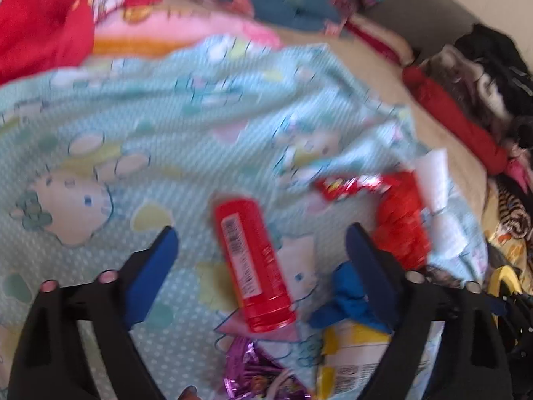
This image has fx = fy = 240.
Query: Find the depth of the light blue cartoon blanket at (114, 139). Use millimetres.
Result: 188
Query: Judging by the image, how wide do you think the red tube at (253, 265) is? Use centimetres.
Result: 3.3
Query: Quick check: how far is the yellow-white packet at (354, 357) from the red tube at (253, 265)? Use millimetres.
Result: 100
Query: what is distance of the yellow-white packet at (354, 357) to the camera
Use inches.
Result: 4.4
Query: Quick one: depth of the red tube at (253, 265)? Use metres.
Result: 0.142
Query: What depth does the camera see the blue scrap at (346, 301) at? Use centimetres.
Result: 13.9
